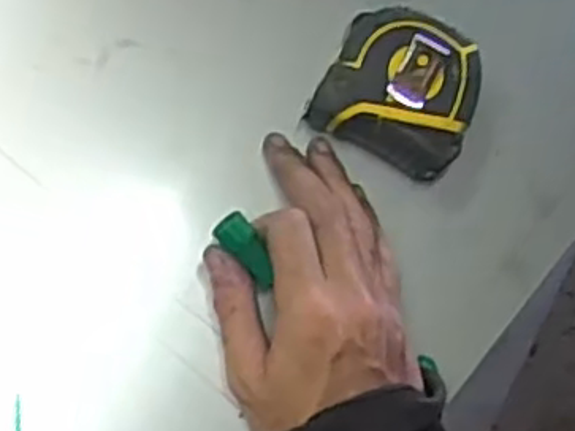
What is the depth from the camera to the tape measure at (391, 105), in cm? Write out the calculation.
Edges: (337, 54), (471, 123)
Physical span across the view ≈ 7.2 cm
Span in the image = √((471 - 337)² + (123 - 54)²) = 151 px
Focal length ≈ 960 px
Depth = focal length × physical span / span in the image = 960 × 7.2 / 151 = 45.8 cm
